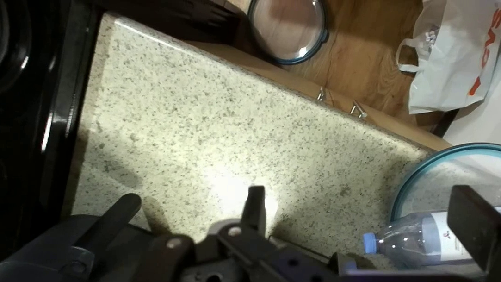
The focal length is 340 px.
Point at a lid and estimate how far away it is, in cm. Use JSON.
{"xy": [287, 21], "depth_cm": 128.1}
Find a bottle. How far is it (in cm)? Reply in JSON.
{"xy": [418, 241], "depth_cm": 51.0}
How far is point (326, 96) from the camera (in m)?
1.017
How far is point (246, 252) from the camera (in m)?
0.103
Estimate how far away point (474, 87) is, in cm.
105.9
